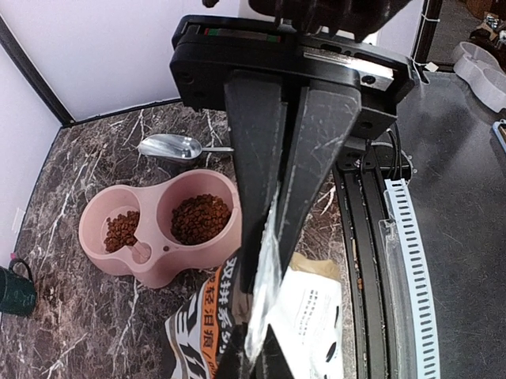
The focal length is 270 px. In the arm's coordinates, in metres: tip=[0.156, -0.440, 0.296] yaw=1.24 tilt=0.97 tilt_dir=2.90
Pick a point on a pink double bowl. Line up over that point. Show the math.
Pink double bowl: pixel (156, 258)
Where the gripper would land: (279, 337)
Offset right in the picture ≈ -0.163 m
Offset up in the picture ≈ 0.106 m
Picture right, in the arm's axes = (cos(yaw), sin(yaw)) = (cos(1.24), sin(1.24)) = (0.325, 0.946)
Picture up, in the arm's axes = (-sin(yaw), cos(yaw)) = (-0.946, 0.325)
Move = offset right * picture right + offset up * picture up = -0.163 * (0.325, 0.946) + 0.106 * (-0.946, 0.325) = (-0.153, -0.120) m
New position = tip + move = (0.156, -0.440) + (-0.153, -0.120) = (0.003, -0.560) m
Distance to move = sqrt((-0.153)^2 + (-0.120)^2) = 0.194 m
Lined up to begin with (within 0.02 m)? 0.194 >= 0.02, so no
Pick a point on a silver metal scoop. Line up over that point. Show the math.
Silver metal scoop: pixel (178, 149)
Where the gripper would land: (279, 337)
Offset right in the picture ≈ -0.159 m
Offset up in the picture ≈ 0.308 m
Picture right, in the arm's axes = (cos(yaw), sin(yaw)) = (cos(1.24), sin(1.24)) = (0.325, 0.946)
Picture up, in the arm's axes = (-sin(yaw), cos(yaw)) = (-0.946, 0.325)
Move = offset right * picture right + offset up * picture up = -0.159 * (0.325, 0.946) + 0.308 * (-0.946, 0.325) = (-0.343, -0.050) m
New position = tip + move = (0.156, -0.440) + (-0.343, -0.050) = (-0.187, -0.490) m
Distance to move = sqrt((-0.343)^2 + (-0.050)^2) = 0.347 m
Lined up to begin with (within 0.02 m)? 0.347 >= 0.02, so no
